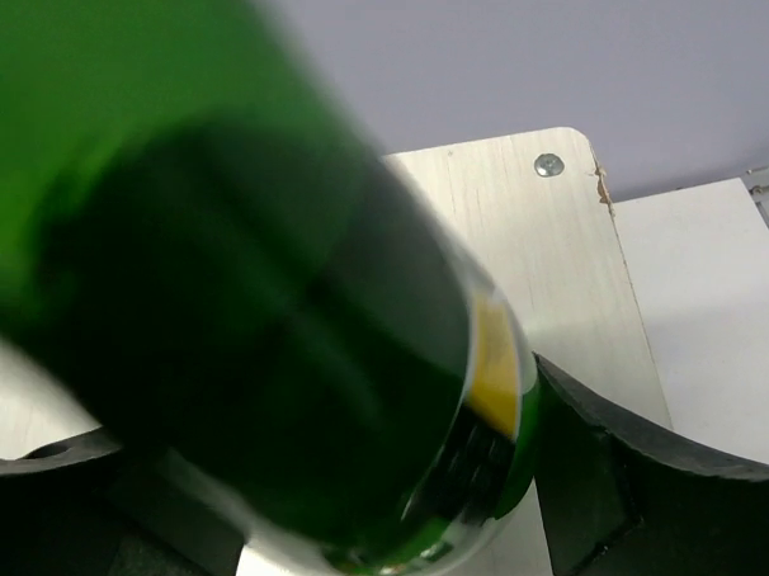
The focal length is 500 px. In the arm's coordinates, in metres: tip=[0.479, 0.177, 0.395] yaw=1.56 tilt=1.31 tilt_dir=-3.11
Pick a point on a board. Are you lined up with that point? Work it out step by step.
Board: pixel (558, 241)
Spot straight below the gripper: (417, 392)
Gap right in the image ≈ 0.055 m
Gap up in the image ≈ 0.059 m
Image right, in the arm's axes = (cos(yaw), sin(yaw)) = (cos(1.56), sin(1.56)) = (0.011, 1.000)
Image up, in the arm's axes = (-sin(yaw), cos(yaw)) = (-1.000, 0.011)
Move = gap right × image right + gap up × image up = 0.055 × (0.011, 1.000) + 0.059 × (-1.000, 0.011) = (-0.058, 0.056) m
Target = tip + move = (0.479, 0.177) + (-0.058, 0.056) = (0.421, 0.233) m
Distance to move = √((-0.058)² + 0.056²) = 0.081 m
Lined up (within 0.02 m)? 0.081 ≥ 0.02, so no
